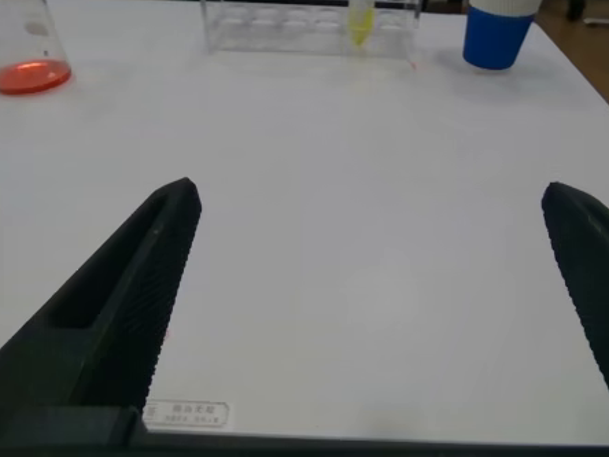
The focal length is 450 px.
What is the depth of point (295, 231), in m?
0.31
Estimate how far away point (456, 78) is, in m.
0.49
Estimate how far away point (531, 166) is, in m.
0.38
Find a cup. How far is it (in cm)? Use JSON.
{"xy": [504, 6], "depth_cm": 44.6}
